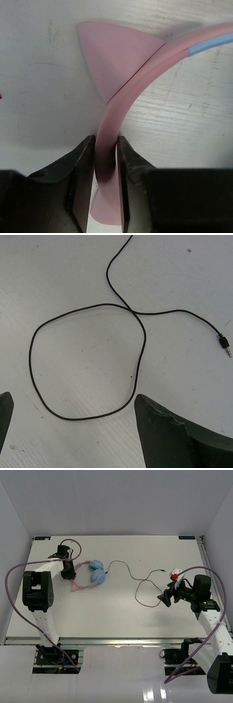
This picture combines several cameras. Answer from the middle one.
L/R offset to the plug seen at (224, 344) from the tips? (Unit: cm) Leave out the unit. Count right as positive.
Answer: 20
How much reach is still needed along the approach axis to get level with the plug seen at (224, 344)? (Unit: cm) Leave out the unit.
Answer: 14
